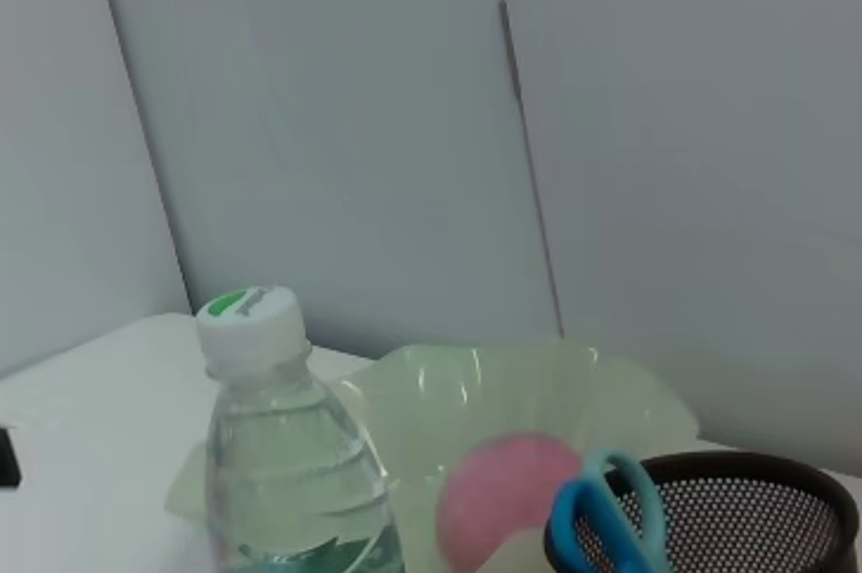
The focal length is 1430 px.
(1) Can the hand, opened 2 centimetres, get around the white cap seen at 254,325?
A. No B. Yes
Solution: A
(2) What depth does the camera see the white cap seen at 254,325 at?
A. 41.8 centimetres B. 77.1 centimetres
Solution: A
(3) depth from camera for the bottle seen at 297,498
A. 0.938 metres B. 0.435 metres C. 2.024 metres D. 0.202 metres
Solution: B
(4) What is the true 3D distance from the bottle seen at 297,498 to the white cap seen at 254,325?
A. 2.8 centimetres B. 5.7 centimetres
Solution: B
